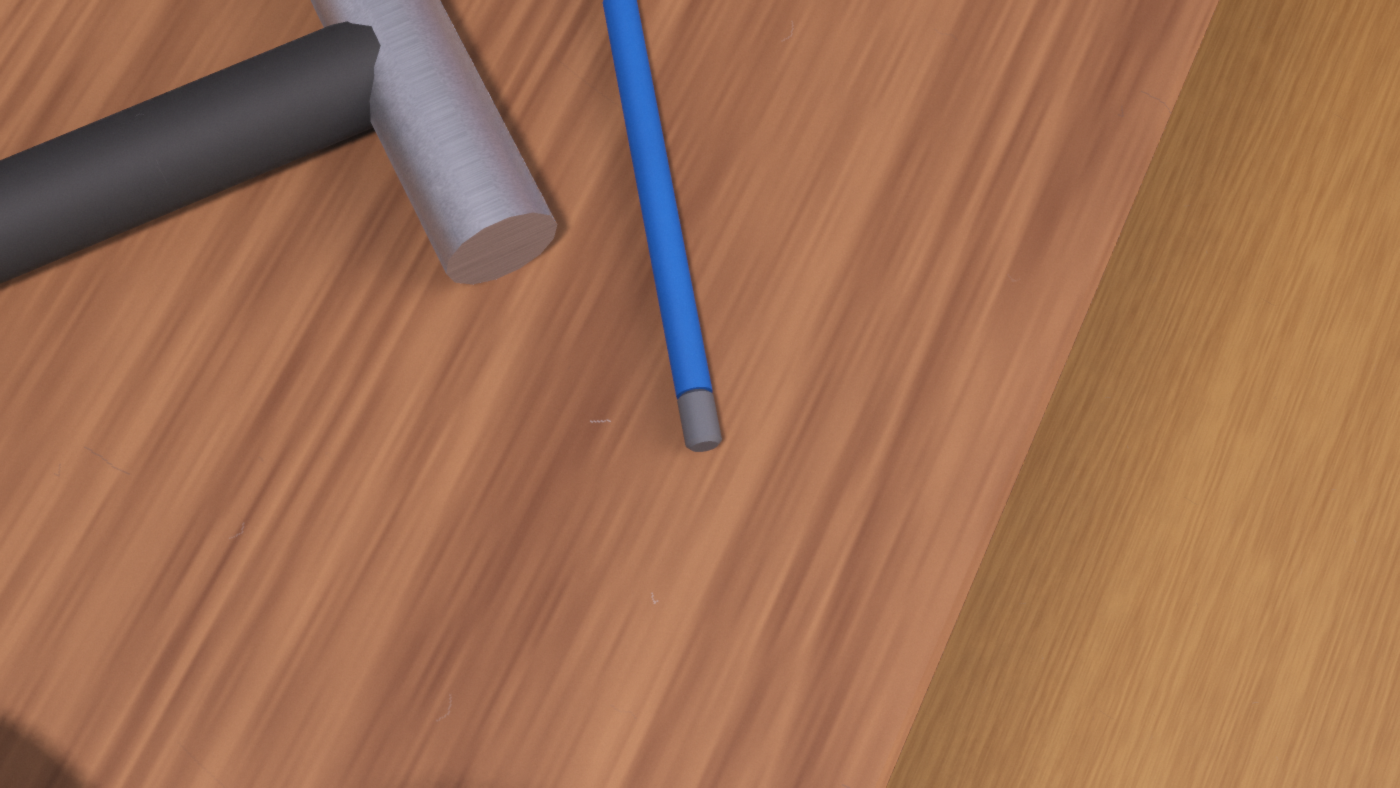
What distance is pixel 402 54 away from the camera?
1.609 ft

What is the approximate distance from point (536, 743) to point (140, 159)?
0.506 feet

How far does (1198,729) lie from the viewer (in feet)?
4.534

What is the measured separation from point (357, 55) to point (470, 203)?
1.81 inches

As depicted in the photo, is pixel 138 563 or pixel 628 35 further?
pixel 628 35

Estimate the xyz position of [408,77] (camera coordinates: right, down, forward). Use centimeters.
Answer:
(-6.5, -7.0, 48.8)

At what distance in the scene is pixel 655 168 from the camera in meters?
0.501

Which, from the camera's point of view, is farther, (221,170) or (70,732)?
(221,170)

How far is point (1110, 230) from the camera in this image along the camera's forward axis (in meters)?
0.504

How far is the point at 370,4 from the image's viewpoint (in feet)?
1.625

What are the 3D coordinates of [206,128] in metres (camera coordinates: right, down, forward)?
(-0.109, -0.058, 0.485)

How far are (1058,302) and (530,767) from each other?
0.157 m

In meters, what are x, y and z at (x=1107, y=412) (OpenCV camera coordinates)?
(0.271, 0.012, 1.463)

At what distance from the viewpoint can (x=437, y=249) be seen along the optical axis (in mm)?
485

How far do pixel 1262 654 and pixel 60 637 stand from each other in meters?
1.062

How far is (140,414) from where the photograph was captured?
48.6cm

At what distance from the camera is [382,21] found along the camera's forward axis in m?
0.494

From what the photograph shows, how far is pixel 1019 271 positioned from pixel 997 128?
37 millimetres

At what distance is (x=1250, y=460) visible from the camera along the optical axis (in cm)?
145.1

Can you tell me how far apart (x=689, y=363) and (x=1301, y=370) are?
1.072 meters
